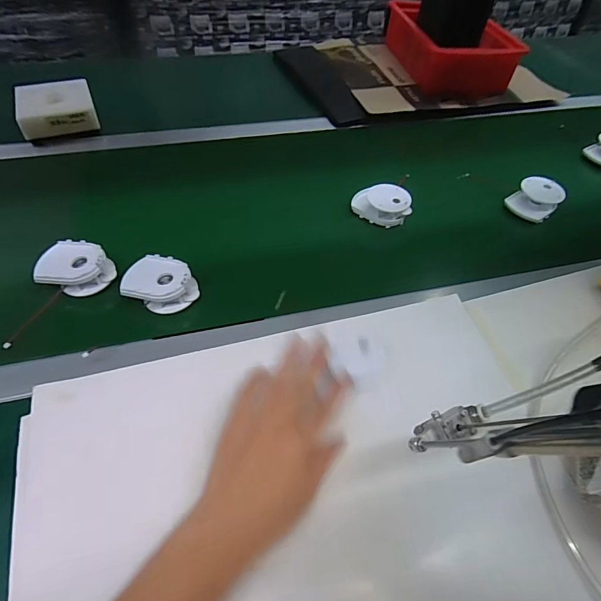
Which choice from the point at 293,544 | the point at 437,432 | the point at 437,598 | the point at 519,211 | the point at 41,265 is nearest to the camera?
the point at 437,432

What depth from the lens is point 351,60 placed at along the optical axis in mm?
906

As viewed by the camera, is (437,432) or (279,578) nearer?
(437,432)

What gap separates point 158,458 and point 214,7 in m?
2.017

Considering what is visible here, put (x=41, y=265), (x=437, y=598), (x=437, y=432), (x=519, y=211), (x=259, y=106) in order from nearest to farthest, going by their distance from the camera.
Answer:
(x=437, y=432) < (x=437, y=598) < (x=41, y=265) < (x=519, y=211) < (x=259, y=106)

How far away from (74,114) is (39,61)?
1413 millimetres

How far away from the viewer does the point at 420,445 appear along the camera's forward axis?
0.310m

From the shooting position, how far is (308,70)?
2.872ft

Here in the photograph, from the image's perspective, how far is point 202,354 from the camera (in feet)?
1.428

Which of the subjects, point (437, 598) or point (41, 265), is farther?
point (41, 265)

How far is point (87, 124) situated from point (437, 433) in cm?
73.3

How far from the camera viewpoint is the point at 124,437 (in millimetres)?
383

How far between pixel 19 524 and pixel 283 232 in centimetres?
58.6

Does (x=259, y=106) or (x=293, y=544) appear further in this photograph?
(x=259, y=106)

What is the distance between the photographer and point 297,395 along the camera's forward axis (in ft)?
1.240

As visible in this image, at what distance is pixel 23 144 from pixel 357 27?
6.062ft

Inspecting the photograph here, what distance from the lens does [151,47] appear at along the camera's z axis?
1.826 metres

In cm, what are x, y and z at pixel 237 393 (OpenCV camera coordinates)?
(-5.8, 8.6, 37.8)

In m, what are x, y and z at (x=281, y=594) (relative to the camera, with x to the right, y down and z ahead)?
(-0.017, 0.273, 0.382)

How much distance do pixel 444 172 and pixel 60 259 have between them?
0.622 metres

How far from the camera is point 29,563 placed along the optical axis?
325 millimetres

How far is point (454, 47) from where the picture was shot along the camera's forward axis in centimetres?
79.9

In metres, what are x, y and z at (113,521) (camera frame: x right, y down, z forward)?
(-0.160, 0.189, 0.351)
